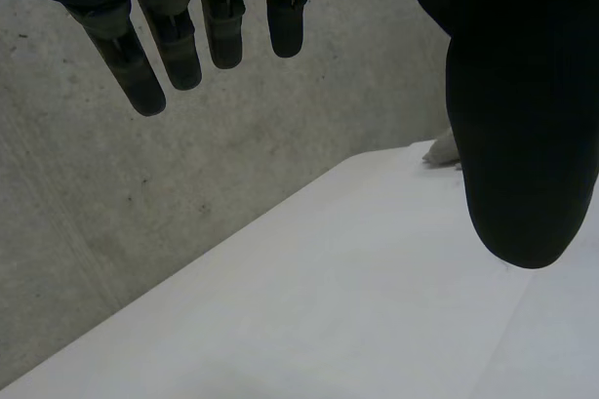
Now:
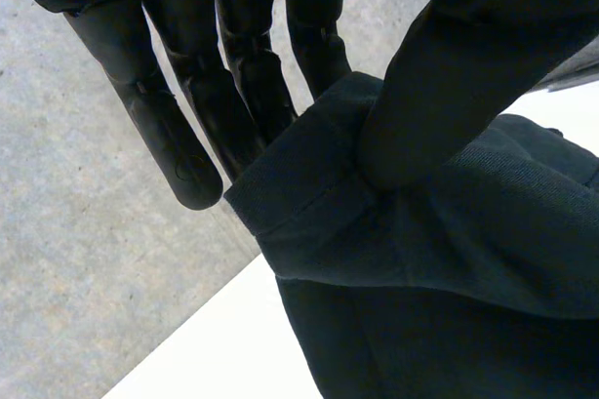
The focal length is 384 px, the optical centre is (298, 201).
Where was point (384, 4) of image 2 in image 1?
[310, 59]
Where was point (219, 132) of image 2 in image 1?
moved
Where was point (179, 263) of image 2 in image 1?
[11, 309]
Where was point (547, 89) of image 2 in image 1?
[452, 167]
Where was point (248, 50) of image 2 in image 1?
moved
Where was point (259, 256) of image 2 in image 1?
[126, 307]
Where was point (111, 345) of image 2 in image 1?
out of view
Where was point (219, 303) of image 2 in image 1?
[54, 367]
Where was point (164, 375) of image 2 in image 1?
out of view
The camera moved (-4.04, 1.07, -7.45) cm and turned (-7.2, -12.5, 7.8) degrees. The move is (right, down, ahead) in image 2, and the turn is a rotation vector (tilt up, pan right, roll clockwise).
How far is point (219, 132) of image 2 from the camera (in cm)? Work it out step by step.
Match in image 1: it moved, so can't triangulate
Depth ≈ 13.3 cm
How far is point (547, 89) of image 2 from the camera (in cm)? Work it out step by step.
Match in image 1: (452, 167)
Lens distortion: small
Without the rotation = (452, 167) rotated by (7.2, 12.5, -7.8) degrees = (555, 80)
Disparity in y = 80 − 89 = -9 px, too small to triangulate
Depth ≈ 62.5 cm
